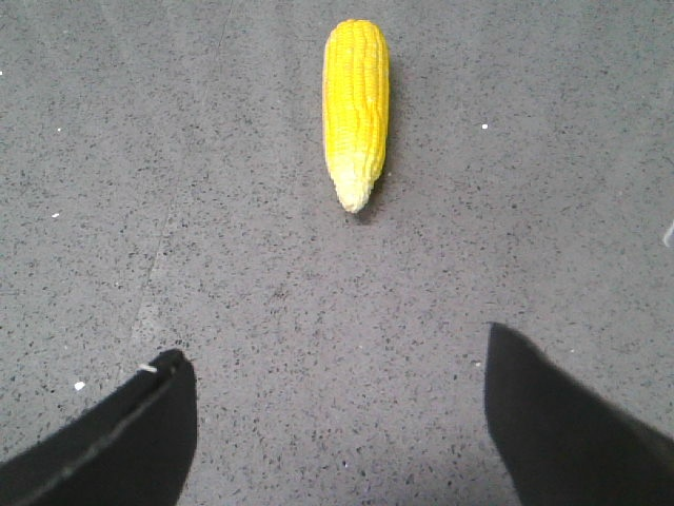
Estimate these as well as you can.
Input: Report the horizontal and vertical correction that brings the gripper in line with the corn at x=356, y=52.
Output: right 0.5 inches, up 2.6 inches
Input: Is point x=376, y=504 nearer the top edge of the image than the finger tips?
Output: no
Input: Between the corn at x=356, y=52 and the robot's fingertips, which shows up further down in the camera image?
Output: the robot's fingertips
